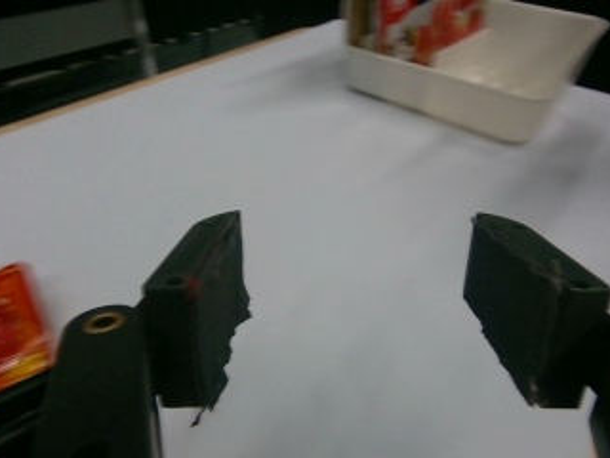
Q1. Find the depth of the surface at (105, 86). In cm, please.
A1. 194 cm.

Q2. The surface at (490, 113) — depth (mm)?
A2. About 384 mm from the camera.

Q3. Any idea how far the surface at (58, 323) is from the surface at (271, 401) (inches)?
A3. Just about 5 in.

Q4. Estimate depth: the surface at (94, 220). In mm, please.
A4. 307 mm.

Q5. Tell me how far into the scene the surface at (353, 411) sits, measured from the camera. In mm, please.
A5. Estimated at 204 mm.

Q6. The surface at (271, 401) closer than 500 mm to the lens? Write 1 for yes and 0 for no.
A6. 1

